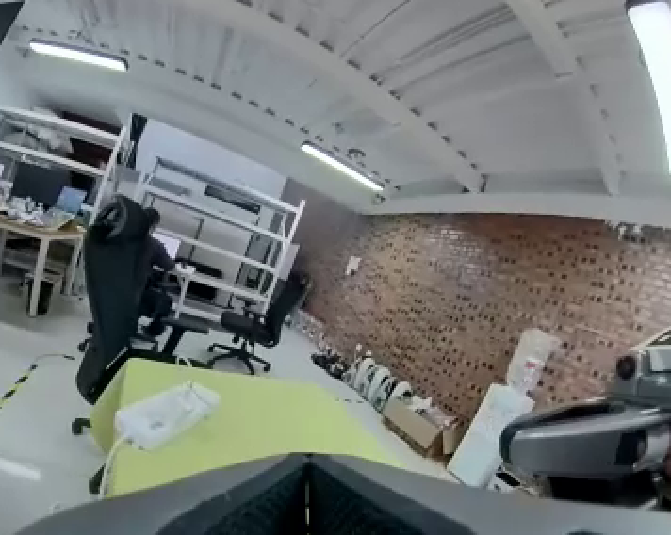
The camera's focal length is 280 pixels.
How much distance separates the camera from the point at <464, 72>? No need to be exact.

The z-distance from the camera to the point at <464, 72> is 1.9 metres.

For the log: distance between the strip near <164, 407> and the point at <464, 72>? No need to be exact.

The distance separating the strip near <164, 407> and the point at <464, 72> is roughly 2.6 metres.

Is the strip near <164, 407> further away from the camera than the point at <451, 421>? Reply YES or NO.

NO.

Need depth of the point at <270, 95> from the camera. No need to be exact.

The point at <270, 95> lies at roughly 3.0 metres from the camera.

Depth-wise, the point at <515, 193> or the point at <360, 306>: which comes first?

Of the point at <515, 193> and the point at <360, 306>, the shallower in depth is the point at <515, 193>.

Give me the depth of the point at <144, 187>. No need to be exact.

From the lens, the point at <144, 187> is about 2.8 metres away.

